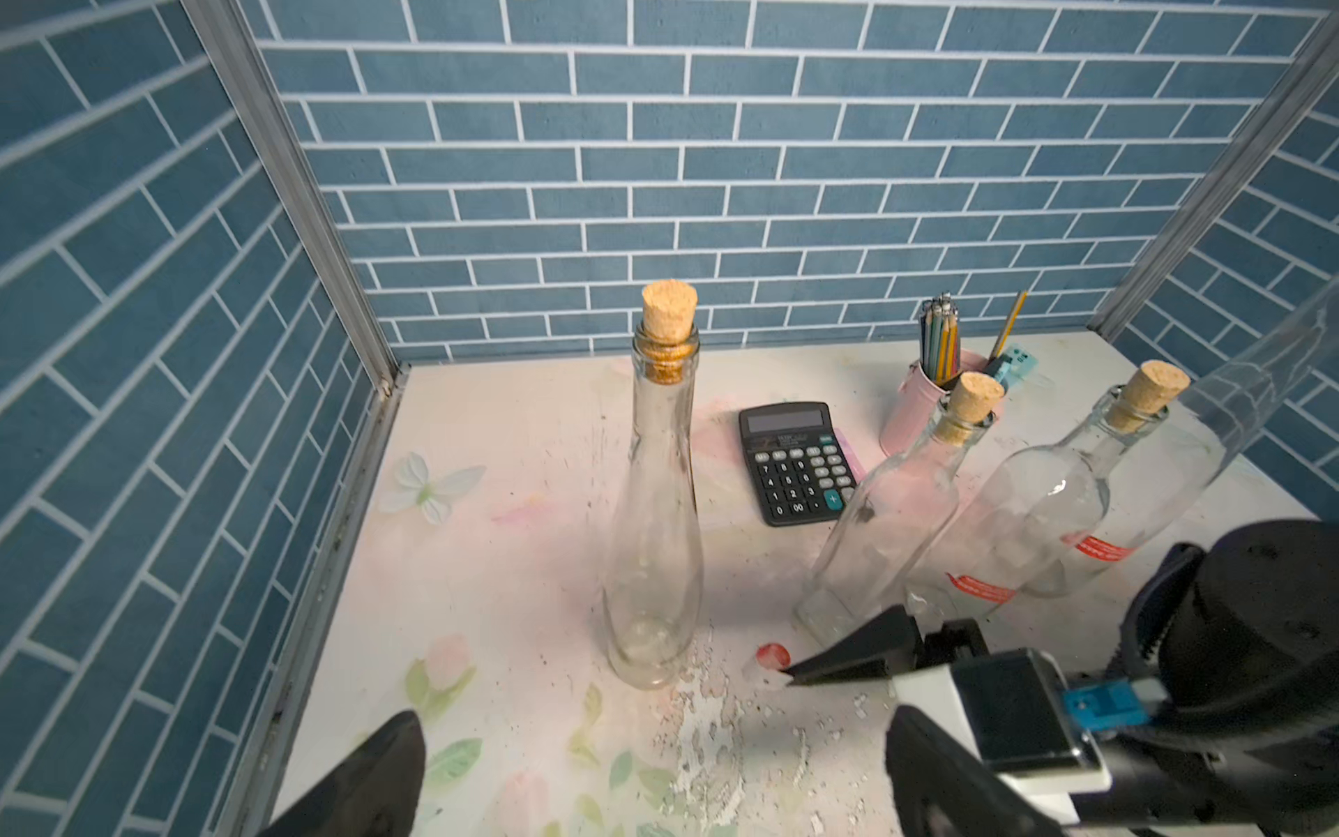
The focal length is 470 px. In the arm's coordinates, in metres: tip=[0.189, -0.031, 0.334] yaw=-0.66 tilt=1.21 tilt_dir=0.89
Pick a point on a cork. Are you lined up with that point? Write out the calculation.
Cork: at (1155, 385)
Going straight down, the gripper lands: below the picture
Offset right in the picture: about 0.283 m
Offset up in the picture: about 0.174 m
Picture right, in the arm's axes = (cos(yaw), sin(yaw)) = (cos(-0.66), sin(-0.66)) = (0.790, -0.613)
Picture up, in the arm's axes = (-sin(yaw), cos(yaw)) = (0.613, 0.790)
Move = offset right * picture right + offset up * picture up = 0.283 * (0.790, -0.613) + 0.174 * (0.613, 0.790) = (0.330, -0.036) m
Goal = tip + move = (0.189, -0.031) + (0.330, -0.036) = (0.519, -0.067) m
Distance to move = sqrt(0.330^2 + (-0.036)^2) = 0.332 m
Lined up (within 0.02 m)? 0.332 >= 0.02, so no
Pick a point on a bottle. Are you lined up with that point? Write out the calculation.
Bottle: at (904, 501)
Going straight down, the gripper lands: below the picture
Offset right in the picture: about 0.171 m
Offset up in the picture: about 0.157 m
Picture right, in the arm's axes = (cos(yaw), sin(yaw)) = (cos(-0.66), sin(-0.66)) = (0.790, -0.613)
Picture up, in the arm's axes = (-sin(yaw), cos(yaw)) = (0.613, 0.790)
Move = offset right * picture right + offset up * picture up = 0.171 * (0.790, -0.613) + 0.157 * (0.613, 0.790) = (0.231, 0.019) m
Goal = tip + move = (0.189, -0.031) + (0.231, 0.019) = (0.420, -0.012) m
Distance to move = sqrt(0.231^2 + 0.019^2) = 0.232 m
Lined up (within 0.02 m)? 0.232 >= 0.02, so no
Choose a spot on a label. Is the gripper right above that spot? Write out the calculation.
Label: at (997, 594)
Going straight down, the gripper lands: below the picture
Offset right in the picture: about 0.295 m
Offset up in the picture: about 0.149 m
Picture right, in the arm's axes = (cos(yaw), sin(yaw)) = (cos(-0.66), sin(-0.66)) = (0.790, -0.613)
Picture up, in the arm's axes = (-sin(yaw), cos(yaw)) = (0.613, 0.790)
Move = offset right * picture right + offset up * picture up = 0.295 * (0.790, -0.613) + 0.149 * (0.613, 0.790) = (0.324, -0.063) m
Goal = tip + move = (0.189, -0.031) + (0.324, -0.063) = (0.513, -0.094) m
Distance to move = sqrt(0.324^2 + (-0.063)^2) = 0.330 m
Lined up (within 0.02 m)? 0.330 >= 0.02, so no
